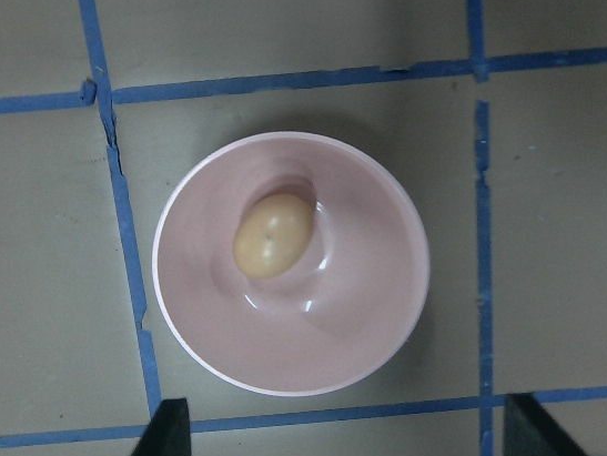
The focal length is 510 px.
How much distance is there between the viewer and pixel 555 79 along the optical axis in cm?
32.8

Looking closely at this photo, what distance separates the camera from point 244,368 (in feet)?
0.967

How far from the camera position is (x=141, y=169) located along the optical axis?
13.22 inches

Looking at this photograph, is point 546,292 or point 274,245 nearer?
point 274,245

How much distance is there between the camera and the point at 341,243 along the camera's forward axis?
1.110 ft

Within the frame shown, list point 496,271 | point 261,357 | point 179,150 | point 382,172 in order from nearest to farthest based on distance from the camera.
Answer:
point 382,172, point 261,357, point 179,150, point 496,271

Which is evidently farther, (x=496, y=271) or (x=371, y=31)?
(x=496, y=271)

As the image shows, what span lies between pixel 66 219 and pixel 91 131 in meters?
0.061

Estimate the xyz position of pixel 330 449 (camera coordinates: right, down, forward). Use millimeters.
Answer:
(20, 166, 385)

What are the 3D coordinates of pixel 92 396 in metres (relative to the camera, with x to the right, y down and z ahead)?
(-0.152, 0.121, 0.370)

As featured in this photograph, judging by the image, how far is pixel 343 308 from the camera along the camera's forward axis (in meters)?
0.328

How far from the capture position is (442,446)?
0.387 meters

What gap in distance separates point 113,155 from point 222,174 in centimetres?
8.6

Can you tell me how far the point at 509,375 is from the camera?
375 millimetres

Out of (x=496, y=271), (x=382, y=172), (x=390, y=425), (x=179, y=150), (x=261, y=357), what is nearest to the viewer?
(x=382, y=172)

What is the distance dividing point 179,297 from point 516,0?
0.892ft

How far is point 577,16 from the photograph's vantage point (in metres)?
0.320

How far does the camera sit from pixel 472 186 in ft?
1.125

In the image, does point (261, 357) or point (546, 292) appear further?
point (546, 292)

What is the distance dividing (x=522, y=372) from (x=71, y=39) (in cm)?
37.8

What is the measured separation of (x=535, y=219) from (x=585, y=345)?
0.342ft

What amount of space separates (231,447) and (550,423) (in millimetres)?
303

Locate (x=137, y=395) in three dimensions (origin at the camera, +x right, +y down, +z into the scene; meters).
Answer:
(-0.120, 0.121, 0.371)
